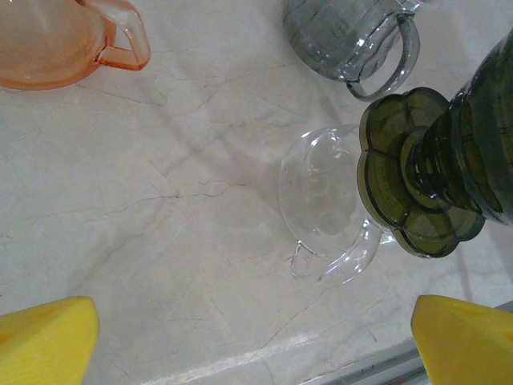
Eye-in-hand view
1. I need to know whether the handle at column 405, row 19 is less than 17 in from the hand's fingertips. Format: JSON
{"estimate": true}
